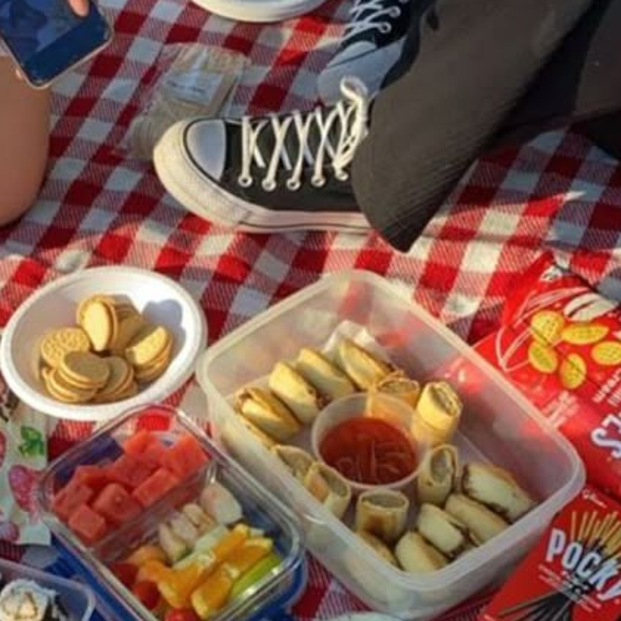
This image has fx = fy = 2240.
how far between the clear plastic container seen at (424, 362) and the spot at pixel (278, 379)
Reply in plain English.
0.11 meters or so.
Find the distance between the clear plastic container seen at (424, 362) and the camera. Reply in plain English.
That's 1.59 meters.
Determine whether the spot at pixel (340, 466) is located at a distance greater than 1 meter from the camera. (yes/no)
yes
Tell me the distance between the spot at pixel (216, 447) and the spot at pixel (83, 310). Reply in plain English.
approx 0.16 meters
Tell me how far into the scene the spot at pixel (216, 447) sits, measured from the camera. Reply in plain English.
1.53 meters from the camera.
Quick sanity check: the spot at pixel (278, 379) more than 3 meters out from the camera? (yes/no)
no
